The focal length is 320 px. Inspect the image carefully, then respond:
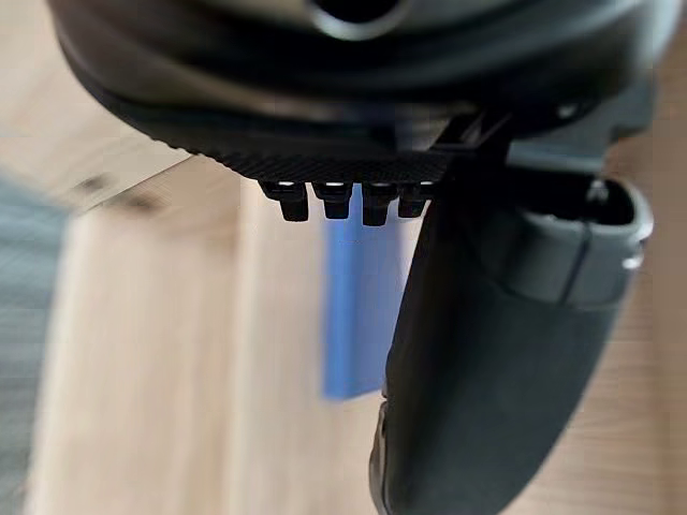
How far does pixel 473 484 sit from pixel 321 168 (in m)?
0.07

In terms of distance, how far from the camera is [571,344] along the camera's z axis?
0.154 ft

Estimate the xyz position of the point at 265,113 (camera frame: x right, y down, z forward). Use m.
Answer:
(-0.015, -0.026, 0.053)

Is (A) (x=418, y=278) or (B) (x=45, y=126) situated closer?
(A) (x=418, y=278)

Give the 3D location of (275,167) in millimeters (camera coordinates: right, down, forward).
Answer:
(-19, -24, 73)

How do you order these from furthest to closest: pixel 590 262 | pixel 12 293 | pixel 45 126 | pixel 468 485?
pixel 12 293
pixel 45 126
pixel 468 485
pixel 590 262

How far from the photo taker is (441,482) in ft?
0.21

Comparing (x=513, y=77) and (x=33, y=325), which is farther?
(x=33, y=325)

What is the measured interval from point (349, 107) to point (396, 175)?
0.02m

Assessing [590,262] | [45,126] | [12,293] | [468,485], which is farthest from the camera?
[12,293]

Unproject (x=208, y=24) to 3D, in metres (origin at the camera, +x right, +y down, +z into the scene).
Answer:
(-0.021, -0.036, 0.046)

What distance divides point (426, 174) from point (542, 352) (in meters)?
0.04

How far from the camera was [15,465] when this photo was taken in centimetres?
46.1

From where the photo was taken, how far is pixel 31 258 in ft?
1.69

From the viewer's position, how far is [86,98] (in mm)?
318

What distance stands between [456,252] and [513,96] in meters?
0.02

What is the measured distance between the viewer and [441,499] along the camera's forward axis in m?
0.07

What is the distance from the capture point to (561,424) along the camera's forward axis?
0.05 m

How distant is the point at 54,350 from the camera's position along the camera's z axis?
0.50m

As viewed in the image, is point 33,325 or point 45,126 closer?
point 45,126

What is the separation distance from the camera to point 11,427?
1.530 feet

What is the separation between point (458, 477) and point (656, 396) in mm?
467

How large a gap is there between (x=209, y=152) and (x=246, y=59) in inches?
0.75
